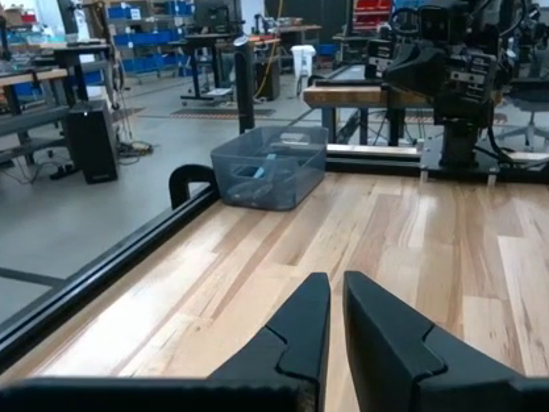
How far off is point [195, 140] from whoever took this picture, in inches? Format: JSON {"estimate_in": 184.6}
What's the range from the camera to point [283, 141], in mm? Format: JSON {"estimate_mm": 804}
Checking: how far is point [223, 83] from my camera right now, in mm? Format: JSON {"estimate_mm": 6457}
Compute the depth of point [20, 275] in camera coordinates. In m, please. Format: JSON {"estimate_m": 2.306}
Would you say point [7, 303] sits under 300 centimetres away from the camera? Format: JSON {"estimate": true}
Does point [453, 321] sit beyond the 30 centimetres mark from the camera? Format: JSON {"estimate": true}
